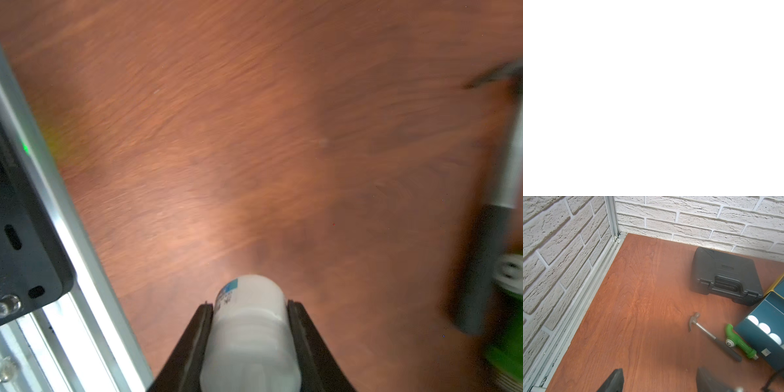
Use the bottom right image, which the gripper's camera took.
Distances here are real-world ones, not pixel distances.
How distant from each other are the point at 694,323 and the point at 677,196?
0.497 m

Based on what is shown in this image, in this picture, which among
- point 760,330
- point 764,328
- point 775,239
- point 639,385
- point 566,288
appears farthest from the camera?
point 775,239

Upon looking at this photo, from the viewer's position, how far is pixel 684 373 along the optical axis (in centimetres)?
30.9

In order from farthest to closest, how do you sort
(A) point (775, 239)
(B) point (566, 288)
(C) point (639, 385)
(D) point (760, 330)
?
(A) point (775, 239), (B) point (566, 288), (D) point (760, 330), (C) point (639, 385)

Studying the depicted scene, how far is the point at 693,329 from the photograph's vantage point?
14.74 inches

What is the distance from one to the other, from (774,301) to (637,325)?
1.544 ft

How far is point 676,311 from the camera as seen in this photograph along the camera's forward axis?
1.344 feet

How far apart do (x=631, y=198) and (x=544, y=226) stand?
15.61 inches

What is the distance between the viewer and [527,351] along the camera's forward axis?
318 mm

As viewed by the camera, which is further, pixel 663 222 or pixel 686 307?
pixel 663 222

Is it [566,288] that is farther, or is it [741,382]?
[566,288]

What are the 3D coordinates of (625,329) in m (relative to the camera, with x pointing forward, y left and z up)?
(0.370, 0.082, -0.098)

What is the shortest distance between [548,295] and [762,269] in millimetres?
806

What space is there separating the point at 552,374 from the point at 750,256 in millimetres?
868

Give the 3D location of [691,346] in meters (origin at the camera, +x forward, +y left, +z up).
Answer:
(0.347, -0.108, -0.142)

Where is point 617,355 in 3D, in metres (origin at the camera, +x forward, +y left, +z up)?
(0.330, 0.092, -0.150)

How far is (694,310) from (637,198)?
52.2 cm

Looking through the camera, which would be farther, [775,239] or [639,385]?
[775,239]

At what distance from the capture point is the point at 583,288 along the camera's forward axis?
18.79 inches

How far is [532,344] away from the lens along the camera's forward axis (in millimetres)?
329

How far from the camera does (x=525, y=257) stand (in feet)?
0.952

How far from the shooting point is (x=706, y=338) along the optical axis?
362 millimetres

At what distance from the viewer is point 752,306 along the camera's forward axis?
424 millimetres
